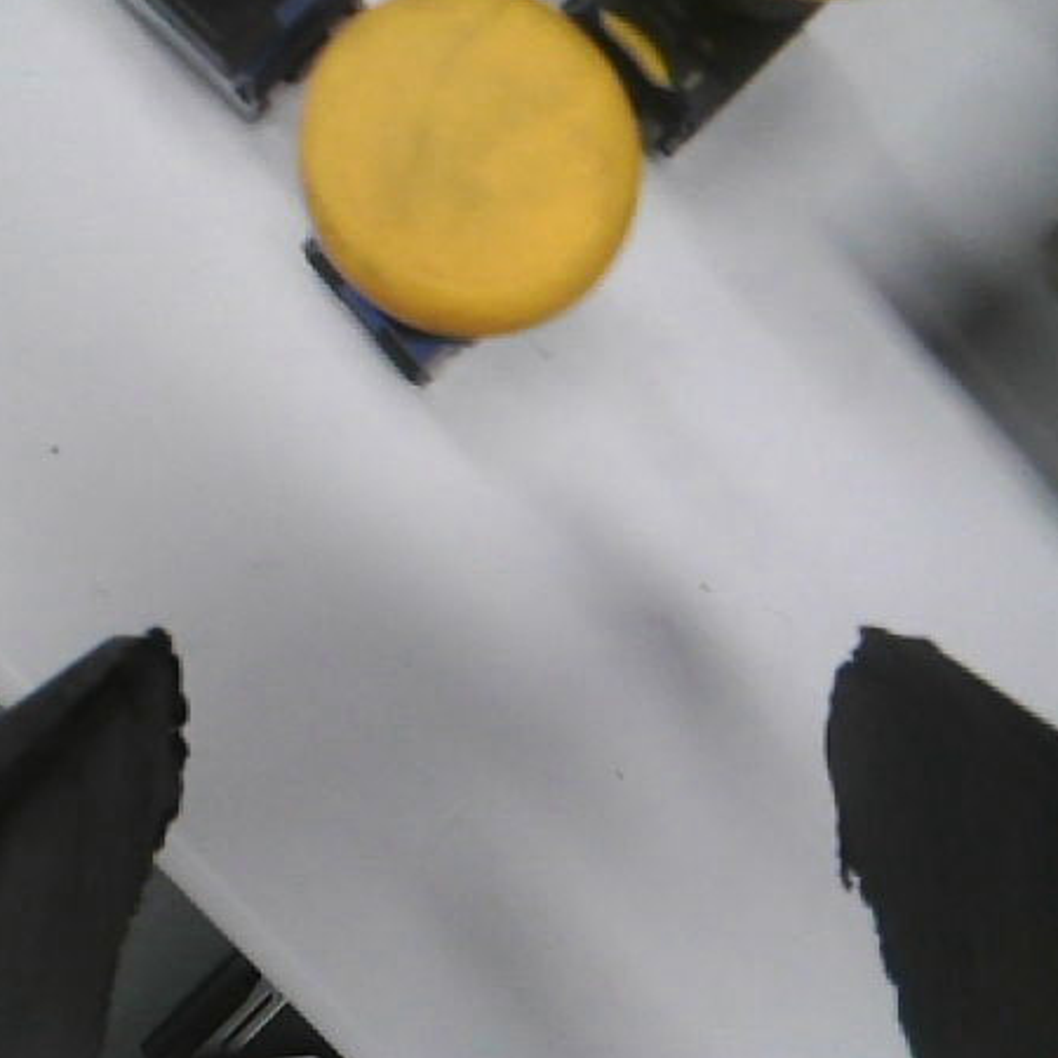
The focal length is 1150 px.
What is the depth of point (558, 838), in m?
0.201
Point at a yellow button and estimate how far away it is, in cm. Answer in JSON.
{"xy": [471, 139], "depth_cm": 12.5}
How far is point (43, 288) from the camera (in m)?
0.192
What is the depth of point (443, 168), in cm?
12.5
